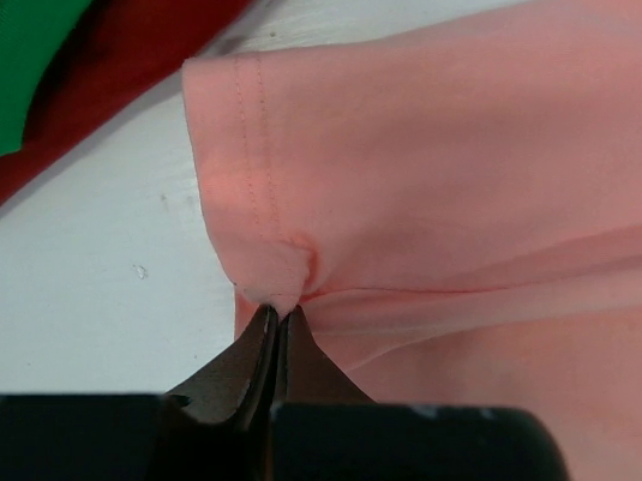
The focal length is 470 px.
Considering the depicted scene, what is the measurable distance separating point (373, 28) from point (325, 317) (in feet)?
0.342

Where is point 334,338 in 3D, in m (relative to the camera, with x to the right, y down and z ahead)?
(0.005, 0.036, 0.173)

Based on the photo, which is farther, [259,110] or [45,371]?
[45,371]

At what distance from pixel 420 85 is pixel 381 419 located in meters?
0.143

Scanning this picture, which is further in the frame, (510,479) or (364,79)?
(364,79)

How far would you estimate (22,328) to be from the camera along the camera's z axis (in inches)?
7.71

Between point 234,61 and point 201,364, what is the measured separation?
0.387 feet

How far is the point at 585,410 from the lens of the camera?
178mm

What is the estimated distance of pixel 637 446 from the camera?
17.9 centimetres

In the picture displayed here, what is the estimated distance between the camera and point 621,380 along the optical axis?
0.175m

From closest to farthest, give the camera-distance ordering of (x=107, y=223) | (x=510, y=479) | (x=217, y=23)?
1. (x=510, y=479)
2. (x=217, y=23)
3. (x=107, y=223)

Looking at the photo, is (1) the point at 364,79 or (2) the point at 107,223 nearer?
(1) the point at 364,79

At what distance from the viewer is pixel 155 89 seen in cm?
17.8

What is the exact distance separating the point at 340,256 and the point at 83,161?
0.110 m

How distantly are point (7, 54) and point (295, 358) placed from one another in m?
0.120

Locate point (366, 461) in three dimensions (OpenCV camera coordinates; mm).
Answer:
(3, 14, 30)

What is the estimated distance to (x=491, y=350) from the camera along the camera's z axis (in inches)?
6.96

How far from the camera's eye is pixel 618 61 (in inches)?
6.09

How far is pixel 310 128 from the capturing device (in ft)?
0.531

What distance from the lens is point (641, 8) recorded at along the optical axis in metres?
0.154

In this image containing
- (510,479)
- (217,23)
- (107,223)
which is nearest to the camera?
(510,479)

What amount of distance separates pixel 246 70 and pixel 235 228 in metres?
0.053

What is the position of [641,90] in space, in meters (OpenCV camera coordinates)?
(0.103, -0.048, 0.157)
